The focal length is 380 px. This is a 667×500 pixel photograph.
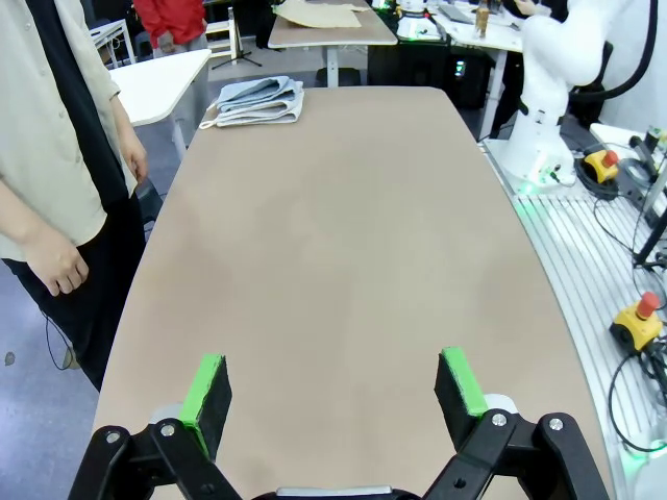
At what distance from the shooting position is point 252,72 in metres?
3.274

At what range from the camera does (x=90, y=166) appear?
0.603 meters

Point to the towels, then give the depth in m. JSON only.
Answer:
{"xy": [257, 100], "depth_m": 0.801}

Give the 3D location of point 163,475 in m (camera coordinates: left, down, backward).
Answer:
(0.051, 0.067, -0.093)

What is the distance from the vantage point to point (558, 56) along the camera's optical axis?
596mm

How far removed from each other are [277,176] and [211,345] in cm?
33.5

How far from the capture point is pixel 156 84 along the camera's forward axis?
1.048 m

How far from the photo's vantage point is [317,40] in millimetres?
1548

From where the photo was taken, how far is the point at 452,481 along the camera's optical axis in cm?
7.6

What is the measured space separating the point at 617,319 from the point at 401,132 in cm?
56.5

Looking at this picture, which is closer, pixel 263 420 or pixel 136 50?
pixel 263 420

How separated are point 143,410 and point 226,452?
0.373ft

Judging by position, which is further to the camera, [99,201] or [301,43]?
[301,43]

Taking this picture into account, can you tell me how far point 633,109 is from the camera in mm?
2260

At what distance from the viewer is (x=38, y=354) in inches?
53.17

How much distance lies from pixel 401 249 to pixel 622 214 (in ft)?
2.370

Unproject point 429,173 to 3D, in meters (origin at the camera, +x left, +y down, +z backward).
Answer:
(-0.175, -0.146, -0.648)

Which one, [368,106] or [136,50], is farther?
[136,50]
